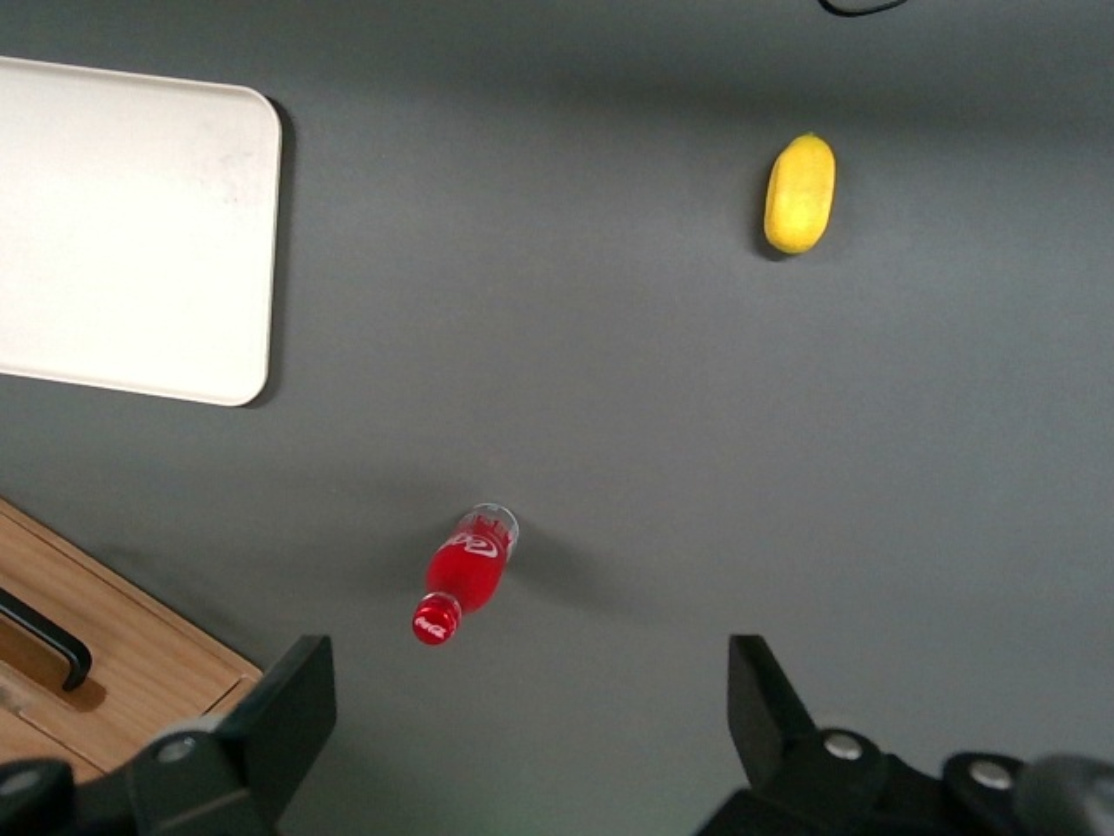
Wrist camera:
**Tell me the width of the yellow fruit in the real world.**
4.9 cm

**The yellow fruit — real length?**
9.0 cm

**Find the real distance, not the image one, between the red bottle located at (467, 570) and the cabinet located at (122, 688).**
31.6 cm

